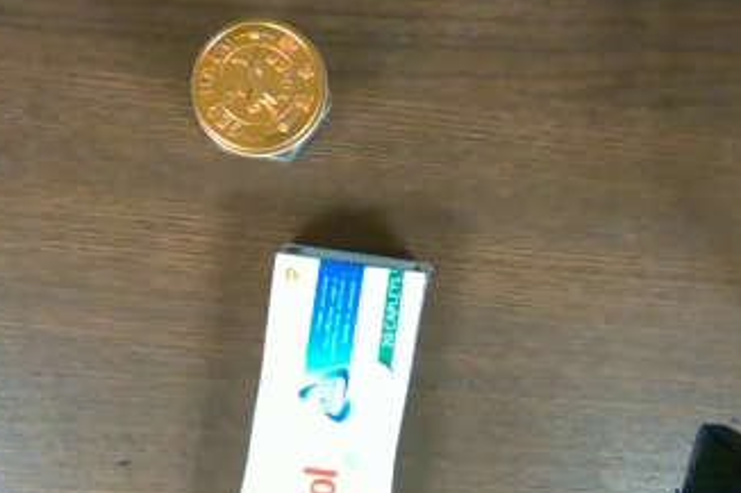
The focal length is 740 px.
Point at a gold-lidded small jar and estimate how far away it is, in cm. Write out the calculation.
Position in the image: (257, 78)
Edge pixels: (260, 19), (260, 157)
Apparent size = 157 - 19 = 138 px
Physical size ≈ 4.0 cm
Depth = focal length · physical size / apparent size = 740 · 4.0 / 138 = 21.4 cm
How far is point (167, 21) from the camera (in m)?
0.263
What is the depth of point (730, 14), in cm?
26.9
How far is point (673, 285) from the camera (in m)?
0.269
